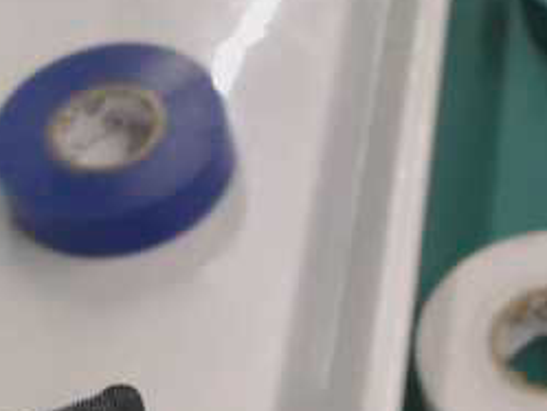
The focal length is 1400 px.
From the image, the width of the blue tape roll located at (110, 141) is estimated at 2.8 inches.
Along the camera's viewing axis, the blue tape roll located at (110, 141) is 17.6 inches out.
